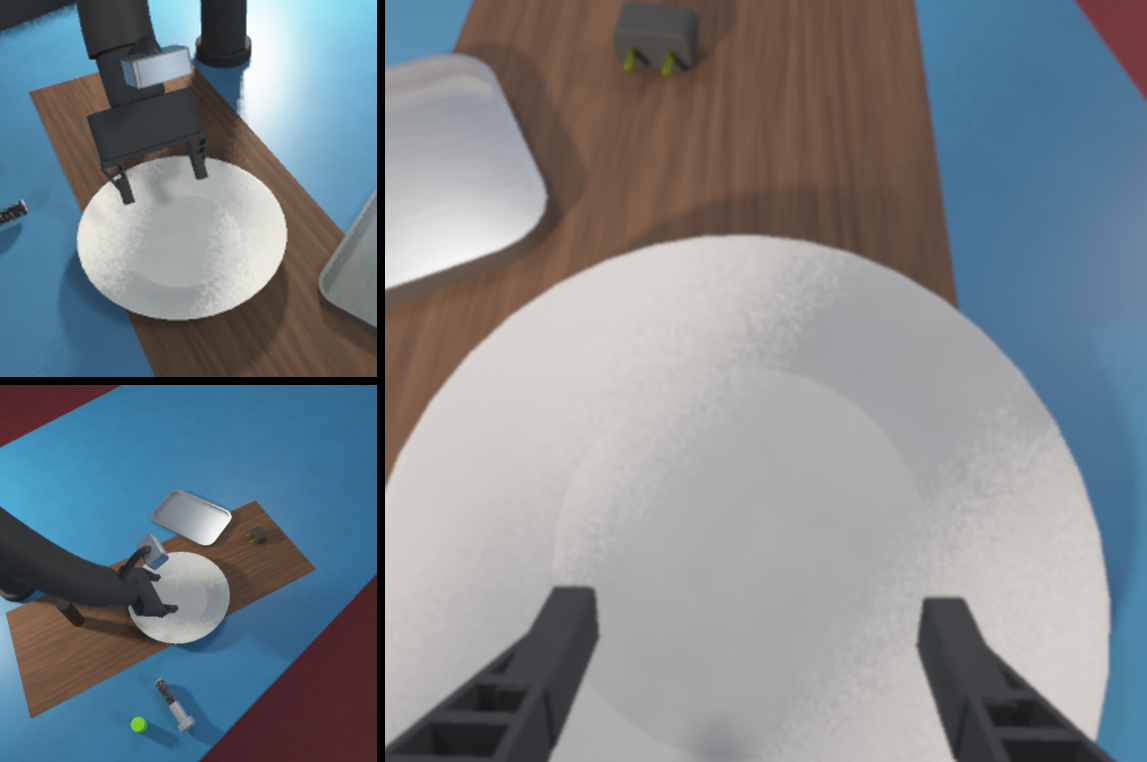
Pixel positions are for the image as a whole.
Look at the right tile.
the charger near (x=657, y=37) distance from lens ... 26.2 cm
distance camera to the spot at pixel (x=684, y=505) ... 18.4 cm
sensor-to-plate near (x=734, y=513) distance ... 18.4 cm
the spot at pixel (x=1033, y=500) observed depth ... 17.6 cm
